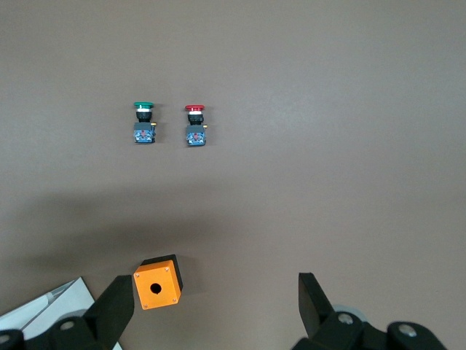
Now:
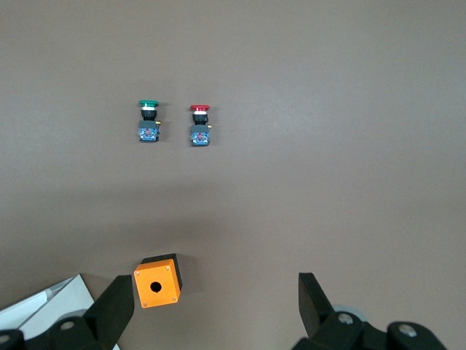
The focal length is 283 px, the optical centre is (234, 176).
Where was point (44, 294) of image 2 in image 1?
[45, 297]
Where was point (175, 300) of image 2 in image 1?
[176, 301]
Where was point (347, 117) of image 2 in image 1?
[344, 112]
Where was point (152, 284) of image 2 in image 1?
[152, 285]
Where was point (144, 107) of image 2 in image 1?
[139, 109]
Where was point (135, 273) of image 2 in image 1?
[135, 274]
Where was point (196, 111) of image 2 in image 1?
[191, 112]
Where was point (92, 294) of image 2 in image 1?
[93, 297]
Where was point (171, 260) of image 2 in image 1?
[170, 261]
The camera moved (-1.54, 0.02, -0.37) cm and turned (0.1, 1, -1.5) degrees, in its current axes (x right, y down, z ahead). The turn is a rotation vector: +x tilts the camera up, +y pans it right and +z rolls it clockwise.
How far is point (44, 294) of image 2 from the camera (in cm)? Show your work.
Match in image 1: (45, 297)
Lens distortion: small
Corrected for the turn = (45, 297) rotated by (-0.1, -1, 1.5) degrees = (34, 294)
Disparity in x = 34 − 44 = -10 px
Pixels from centre = 34 − 234 = -200 px
Depth = (focal length × move right − pixels from centre × move ahead) ÷ disparity = (283 × (-1.54) − (-200) × (-0.37)) ÷ (-10) = (-435.82 − 74) ÷ (-10) = -509.82 ÷ (-10) = 51.0 cm
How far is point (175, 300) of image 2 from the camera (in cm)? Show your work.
Match in image 1: (176, 301)
Lens distortion: small
Corrected for the turn = (176, 301) rotated by (-0.1, -1, 1.5) degrees = (168, 300)
Disparity in x = 168 − 175 = -7 px, too small to triangulate
Depth by eye ≈ 55.0 cm
